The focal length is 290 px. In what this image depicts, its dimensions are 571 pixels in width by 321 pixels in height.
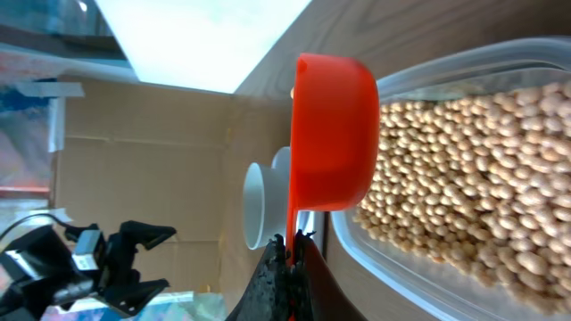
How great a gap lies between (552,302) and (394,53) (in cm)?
22.4

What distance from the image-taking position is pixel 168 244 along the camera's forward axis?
1.107 meters

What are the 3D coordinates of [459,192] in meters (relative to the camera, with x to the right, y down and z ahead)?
(0.096, 0.018, 0.155)

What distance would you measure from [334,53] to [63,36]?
105.5cm

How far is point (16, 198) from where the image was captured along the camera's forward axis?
3.163 ft

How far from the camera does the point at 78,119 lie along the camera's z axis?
3.310ft

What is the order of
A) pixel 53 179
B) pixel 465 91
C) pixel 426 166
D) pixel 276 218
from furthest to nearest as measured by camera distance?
pixel 53 179
pixel 276 218
pixel 426 166
pixel 465 91

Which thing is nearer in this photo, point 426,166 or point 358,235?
point 426,166

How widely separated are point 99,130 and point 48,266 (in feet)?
2.412

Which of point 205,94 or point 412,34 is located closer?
point 412,34

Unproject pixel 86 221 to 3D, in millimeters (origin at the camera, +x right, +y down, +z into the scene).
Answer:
(-698, 224, 1023)

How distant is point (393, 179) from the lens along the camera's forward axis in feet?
0.615

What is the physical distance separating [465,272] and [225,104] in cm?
111.4

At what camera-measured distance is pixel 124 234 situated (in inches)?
18.39

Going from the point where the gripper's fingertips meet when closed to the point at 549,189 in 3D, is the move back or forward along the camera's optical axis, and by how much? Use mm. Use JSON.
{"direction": "forward", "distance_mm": 19}

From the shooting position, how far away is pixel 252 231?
0.436 metres

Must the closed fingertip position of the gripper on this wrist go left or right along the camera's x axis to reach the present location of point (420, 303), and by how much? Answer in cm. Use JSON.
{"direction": "right", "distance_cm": 6.7}

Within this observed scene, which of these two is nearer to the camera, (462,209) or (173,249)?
(462,209)

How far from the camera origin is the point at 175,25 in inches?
23.85

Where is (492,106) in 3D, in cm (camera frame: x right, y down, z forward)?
(10.0, -2.5, 13.6)

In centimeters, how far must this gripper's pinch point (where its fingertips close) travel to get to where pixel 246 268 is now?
71.3

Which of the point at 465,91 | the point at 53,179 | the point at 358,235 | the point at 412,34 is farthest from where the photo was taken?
the point at 53,179

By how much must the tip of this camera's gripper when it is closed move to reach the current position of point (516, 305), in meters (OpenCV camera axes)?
(0.096, 0.025, 0.023)

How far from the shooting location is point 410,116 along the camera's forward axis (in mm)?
175

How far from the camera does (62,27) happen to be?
0.984 meters

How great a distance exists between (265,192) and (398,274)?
214 millimetres
